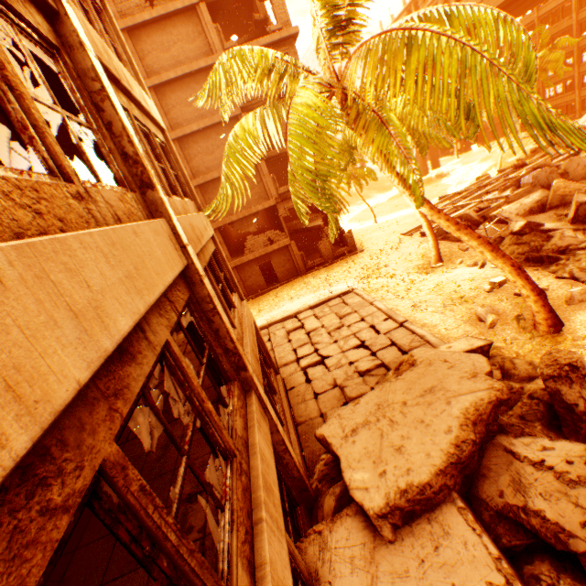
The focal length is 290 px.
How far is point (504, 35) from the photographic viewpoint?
642cm

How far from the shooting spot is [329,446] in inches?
221

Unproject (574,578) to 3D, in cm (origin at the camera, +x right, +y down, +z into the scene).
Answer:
(309, 313, 322)

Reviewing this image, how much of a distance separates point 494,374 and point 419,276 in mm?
8571

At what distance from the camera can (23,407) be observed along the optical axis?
1009 millimetres

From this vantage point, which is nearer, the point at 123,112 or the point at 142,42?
the point at 123,112

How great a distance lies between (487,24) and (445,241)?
1283cm

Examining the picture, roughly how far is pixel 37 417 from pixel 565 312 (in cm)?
1178

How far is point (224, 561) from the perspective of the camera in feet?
7.34

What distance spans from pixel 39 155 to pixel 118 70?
4251mm

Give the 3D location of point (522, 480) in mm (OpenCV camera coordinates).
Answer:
(3023, 2468, 3861)

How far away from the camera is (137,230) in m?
2.77

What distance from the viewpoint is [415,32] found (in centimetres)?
575

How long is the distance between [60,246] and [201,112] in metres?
22.0

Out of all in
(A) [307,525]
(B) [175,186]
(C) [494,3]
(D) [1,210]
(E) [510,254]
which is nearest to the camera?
(D) [1,210]

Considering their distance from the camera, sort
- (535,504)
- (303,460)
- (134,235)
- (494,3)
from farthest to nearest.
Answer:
(494,3) → (303,460) → (535,504) → (134,235)

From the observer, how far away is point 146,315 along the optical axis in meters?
2.52

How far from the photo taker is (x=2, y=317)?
3.52 ft

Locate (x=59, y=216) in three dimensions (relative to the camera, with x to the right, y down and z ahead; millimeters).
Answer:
(-1504, -492, 1884)

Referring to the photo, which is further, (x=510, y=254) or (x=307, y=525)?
(x=510, y=254)

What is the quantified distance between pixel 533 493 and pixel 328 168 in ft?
22.4

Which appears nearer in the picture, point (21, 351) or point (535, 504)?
point (21, 351)

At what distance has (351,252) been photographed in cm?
2411
